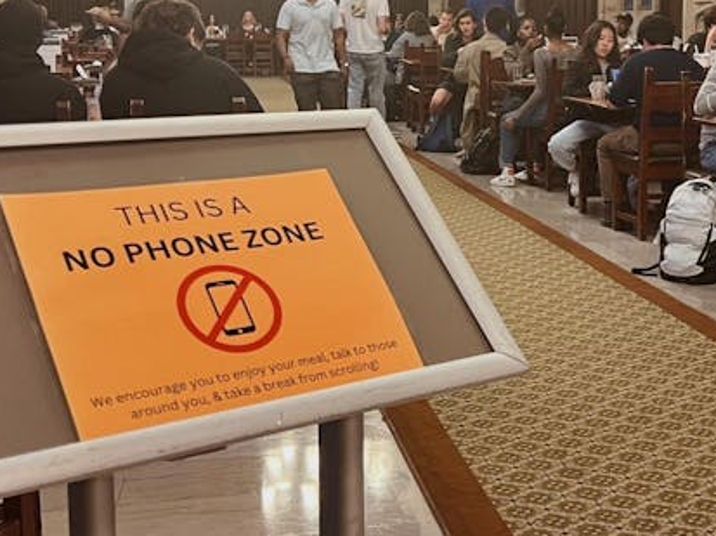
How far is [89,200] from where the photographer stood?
1273mm

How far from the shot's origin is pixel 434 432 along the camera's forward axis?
3.72 metres

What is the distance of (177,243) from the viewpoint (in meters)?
1.28

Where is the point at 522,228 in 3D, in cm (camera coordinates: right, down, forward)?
(91, -22, 689)

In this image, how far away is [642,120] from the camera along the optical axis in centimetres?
626

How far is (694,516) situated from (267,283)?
2.05 metres

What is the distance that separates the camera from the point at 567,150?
7.41m

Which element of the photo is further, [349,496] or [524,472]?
[524,472]

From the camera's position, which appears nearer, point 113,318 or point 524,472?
point 113,318

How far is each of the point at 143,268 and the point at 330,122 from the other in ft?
1.05

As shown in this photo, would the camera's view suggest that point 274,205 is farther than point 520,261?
No

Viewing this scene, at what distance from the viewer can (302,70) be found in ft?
30.9

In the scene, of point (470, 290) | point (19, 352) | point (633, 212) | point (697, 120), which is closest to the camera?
point (19, 352)

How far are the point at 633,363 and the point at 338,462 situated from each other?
9.98 feet

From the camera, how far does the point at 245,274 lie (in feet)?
4.23

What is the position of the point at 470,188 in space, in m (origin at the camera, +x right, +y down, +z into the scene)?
(0.76, -0.54, 8.41)

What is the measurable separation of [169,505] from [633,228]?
4.10 m

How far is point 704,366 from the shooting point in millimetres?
4243

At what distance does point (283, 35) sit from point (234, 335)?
8.89 m

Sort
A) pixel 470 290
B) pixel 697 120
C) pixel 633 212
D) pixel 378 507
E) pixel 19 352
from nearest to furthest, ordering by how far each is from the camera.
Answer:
pixel 19 352 → pixel 470 290 → pixel 378 507 → pixel 697 120 → pixel 633 212

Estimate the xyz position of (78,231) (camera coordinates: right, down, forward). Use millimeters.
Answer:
(-266, -37, 1246)

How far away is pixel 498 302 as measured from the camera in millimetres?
5170

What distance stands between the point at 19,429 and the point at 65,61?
931cm
